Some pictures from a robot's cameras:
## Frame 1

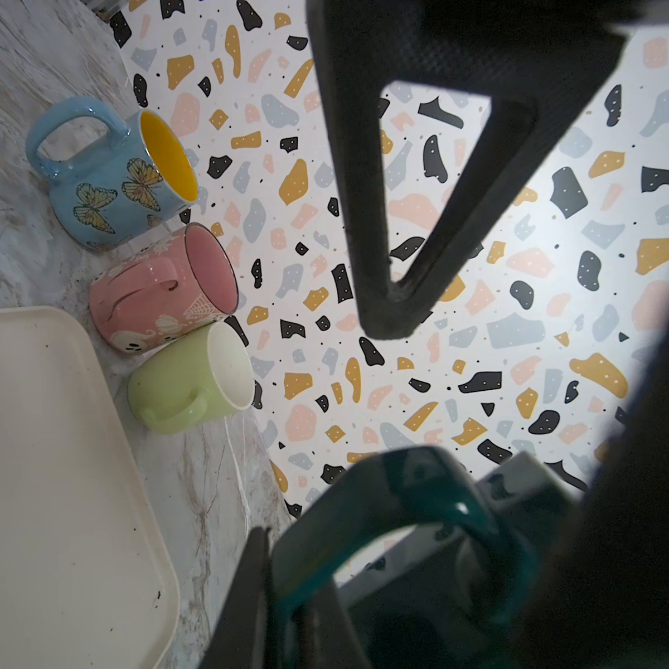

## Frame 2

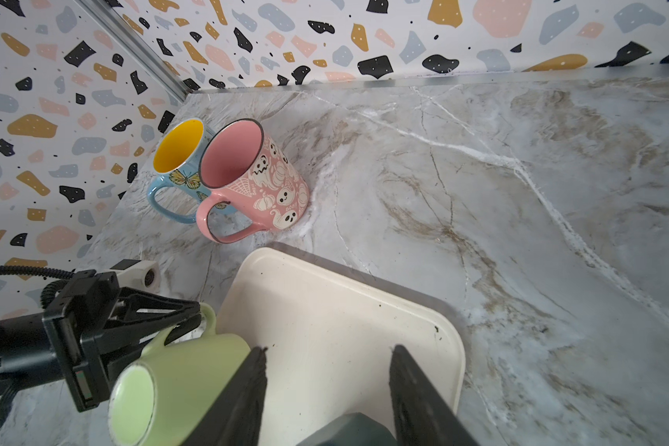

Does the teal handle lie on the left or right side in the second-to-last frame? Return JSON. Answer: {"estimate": "left"}
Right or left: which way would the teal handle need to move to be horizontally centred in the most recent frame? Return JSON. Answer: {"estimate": "right"}
